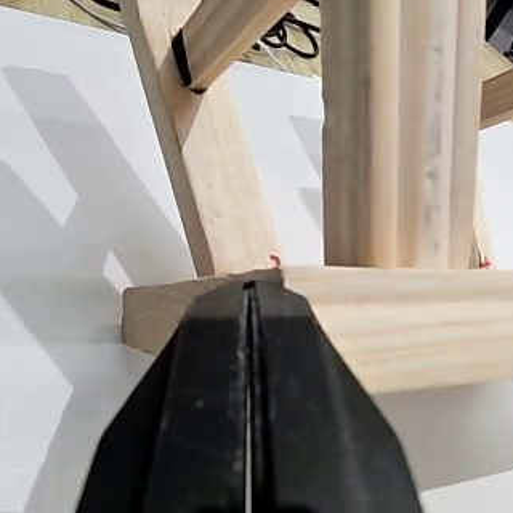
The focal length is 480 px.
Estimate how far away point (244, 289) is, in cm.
9.0
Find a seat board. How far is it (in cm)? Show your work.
Pixel: (510, 326)
Endpoints: (443, 385), (446, 271)
Apparent size = √((446 − 443)² + (385 − 271)²) = 114 px
True size ≈ 2.7 cm
Depth = focal length × true size / apparent size = 480 × 2.7 / 114 = 11.4 cm
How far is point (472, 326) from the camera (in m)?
0.116
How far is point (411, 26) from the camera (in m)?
0.109
